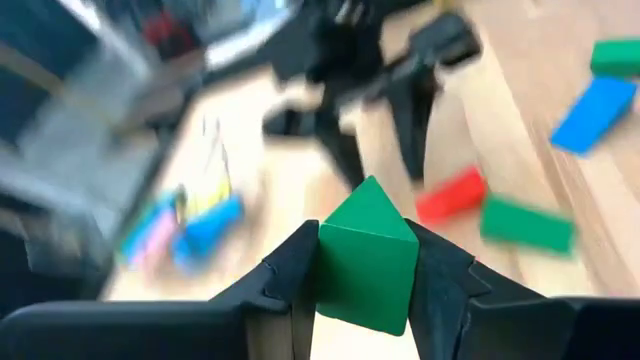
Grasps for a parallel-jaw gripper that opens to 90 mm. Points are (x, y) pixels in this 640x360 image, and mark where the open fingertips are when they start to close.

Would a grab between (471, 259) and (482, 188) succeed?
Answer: No

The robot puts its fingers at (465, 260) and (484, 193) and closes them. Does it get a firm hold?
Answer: No

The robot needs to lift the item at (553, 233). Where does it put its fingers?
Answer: [[521, 259], [528, 201]]

